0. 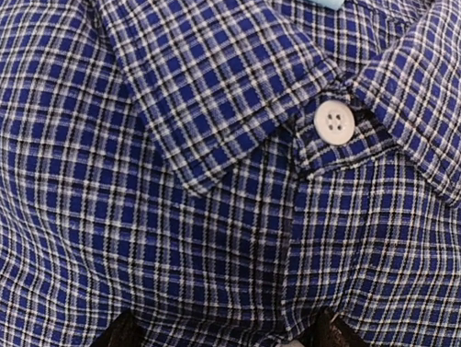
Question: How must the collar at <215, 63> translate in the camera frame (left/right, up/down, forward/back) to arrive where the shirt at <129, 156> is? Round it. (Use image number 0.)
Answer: left by 1 inch, down by 1 inch, forward by 0 inches

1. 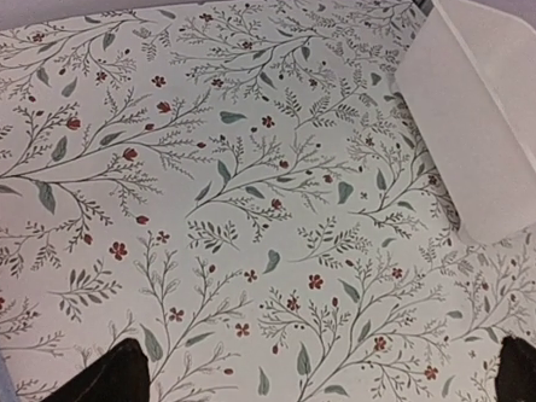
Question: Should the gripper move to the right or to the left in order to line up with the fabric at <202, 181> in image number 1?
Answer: left

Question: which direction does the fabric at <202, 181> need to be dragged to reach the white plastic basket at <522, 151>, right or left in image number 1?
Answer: right

